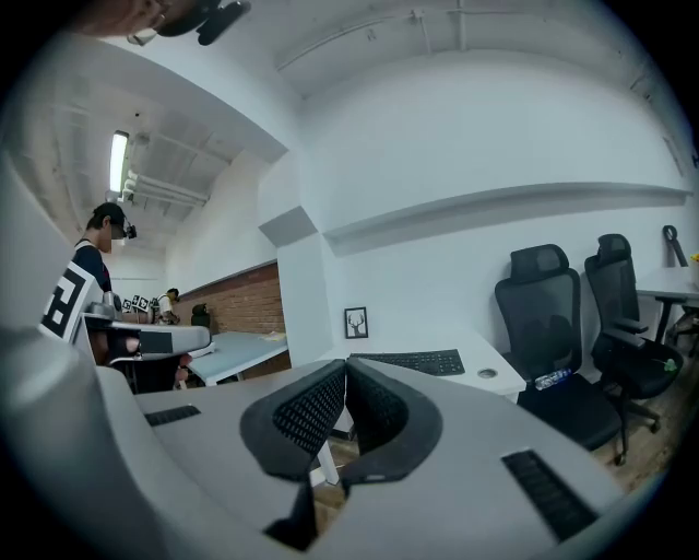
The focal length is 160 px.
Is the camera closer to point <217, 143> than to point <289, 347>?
no
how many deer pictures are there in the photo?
there's one deer picture.
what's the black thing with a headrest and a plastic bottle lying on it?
it's an office chair.
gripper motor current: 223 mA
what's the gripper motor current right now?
223 mA
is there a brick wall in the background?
yes, there's a brick wall in the background.
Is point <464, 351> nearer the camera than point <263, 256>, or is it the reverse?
Going with point <464, 351>.
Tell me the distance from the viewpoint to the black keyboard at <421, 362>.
About 0.53 m from the camera.
